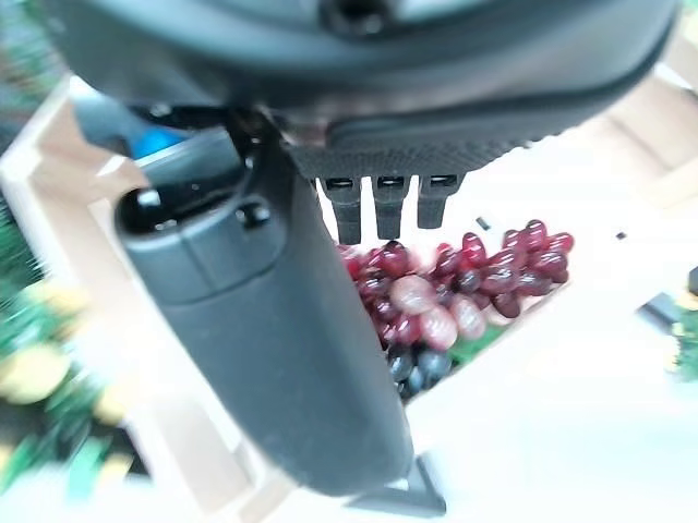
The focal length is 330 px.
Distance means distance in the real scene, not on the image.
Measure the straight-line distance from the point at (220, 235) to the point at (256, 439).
It's about 4.9 cm.
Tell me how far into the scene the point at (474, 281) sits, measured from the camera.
Looks like 20.1 cm.
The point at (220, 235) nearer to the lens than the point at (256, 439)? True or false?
True
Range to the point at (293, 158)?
It's roughly 6.9 cm from the lens.
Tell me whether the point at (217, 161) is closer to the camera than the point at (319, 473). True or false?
True
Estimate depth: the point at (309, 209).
Maybe 6.4 cm.
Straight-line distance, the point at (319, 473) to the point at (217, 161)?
Best guess: 7.5 cm.
